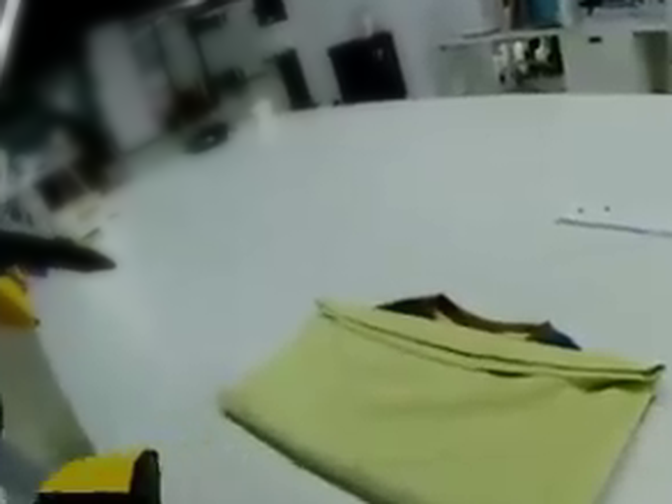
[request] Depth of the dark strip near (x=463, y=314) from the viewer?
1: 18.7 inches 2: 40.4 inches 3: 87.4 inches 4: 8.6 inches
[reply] 1
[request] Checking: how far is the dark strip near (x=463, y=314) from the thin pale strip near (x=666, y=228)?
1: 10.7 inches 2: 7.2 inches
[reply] 1
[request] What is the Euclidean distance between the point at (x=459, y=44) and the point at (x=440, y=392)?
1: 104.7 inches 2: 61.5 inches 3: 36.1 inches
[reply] 1
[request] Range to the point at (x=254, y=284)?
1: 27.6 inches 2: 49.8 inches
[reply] 1
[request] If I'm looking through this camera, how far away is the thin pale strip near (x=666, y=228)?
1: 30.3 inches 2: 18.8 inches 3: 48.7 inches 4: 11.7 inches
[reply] 2
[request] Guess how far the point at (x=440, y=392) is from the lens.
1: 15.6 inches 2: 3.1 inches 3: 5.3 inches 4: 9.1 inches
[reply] 1
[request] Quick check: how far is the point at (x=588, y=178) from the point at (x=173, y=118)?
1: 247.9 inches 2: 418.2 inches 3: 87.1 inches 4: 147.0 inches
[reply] 1
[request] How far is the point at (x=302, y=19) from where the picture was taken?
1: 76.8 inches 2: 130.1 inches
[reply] 2
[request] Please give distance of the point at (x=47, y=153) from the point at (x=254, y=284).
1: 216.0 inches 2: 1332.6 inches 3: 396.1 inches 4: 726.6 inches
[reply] 1
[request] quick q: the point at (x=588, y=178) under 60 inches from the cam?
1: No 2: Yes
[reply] 2
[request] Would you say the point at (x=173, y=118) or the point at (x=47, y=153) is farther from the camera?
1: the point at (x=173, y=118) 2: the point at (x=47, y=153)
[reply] 1
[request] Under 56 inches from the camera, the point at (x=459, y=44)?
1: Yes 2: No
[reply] 2
